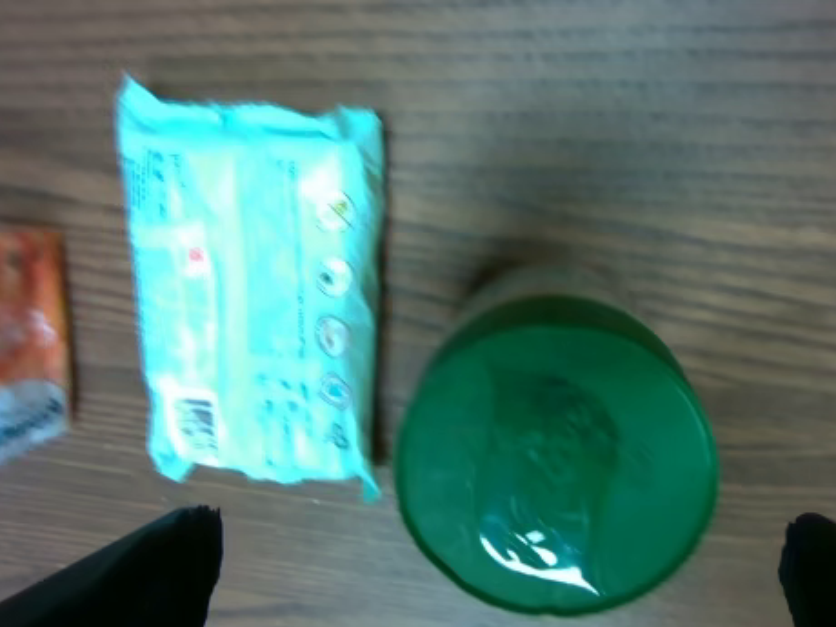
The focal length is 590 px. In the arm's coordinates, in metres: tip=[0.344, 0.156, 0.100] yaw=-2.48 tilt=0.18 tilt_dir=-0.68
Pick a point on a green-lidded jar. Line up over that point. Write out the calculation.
Green-lidded jar: pixel (558, 460)
Spot straight below the gripper: (505, 499)
Error right in the image ~ 0.010 m
Error up in the image ~ 0.008 m
Image right, in the arm's axes = (cos(yaw), sin(yaw)) = (cos(-2.48), sin(-2.48)) = (-0.789, -0.614)
Image up, in the arm's axes = (-sin(yaw), cos(yaw)) = (0.614, -0.789)
Move = error right * image right + error up * image up = 0.010 * (-0.789, -0.614) + 0.008 * (0.614, -0.789) = (-0.003, -0.012) m
Goal = tip + move = (0.344, 0.156) + (-0.003, -0.012) = (0.341, 0.144) m
Length of the move = sqrt((-0.003)**2 + (-0.012)**2) = 0.012 m
Already lined up (within 0.02 m)? 0.012 < 0.02, so yes
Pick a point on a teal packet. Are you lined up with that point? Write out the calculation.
Teal packet: pixel (251, 175)
Spot straight below the gripper: (505, 499)
Error right in the image ~ -0.075 m
Error up in the image ~ 0.057 m
Image right, in the arm's axes = (cos(yaw), sin(yaw)) = (cos(-2.48), sin(-2.48)) = (-0.789, -0.614)
Image up, in the arm's axes = (-sin(yaw), cos(yaw)) = (0.614, -0.789)
Move = error right * image right + error up * image up = -0.075 * (-0.789, -0.614) + 0.057 * (0.614, -0.789) = (0.094, 0.001) m
Goal = tip + move = (0.344, 0.156) + (0.094, 0.001) = (0.438, 0.157) m
Length of the move = sqrt(0.094**2 + 0.001**2) = 0.094 m
Lined up (within 0.02 m)? 0.094 >= 0.02, so no
